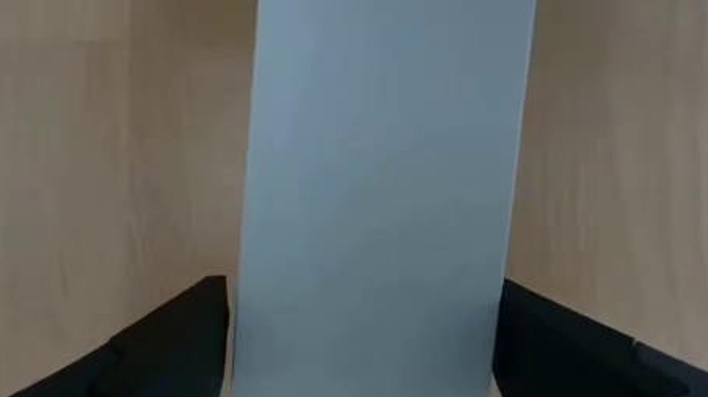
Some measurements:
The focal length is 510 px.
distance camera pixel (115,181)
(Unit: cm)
14.6 cm
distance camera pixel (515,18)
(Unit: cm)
9.2 cm
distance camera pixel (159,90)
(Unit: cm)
15.0 cm
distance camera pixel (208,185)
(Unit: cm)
14.7 cm
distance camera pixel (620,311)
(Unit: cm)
14.8 cm
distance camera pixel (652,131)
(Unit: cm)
15.5 cm
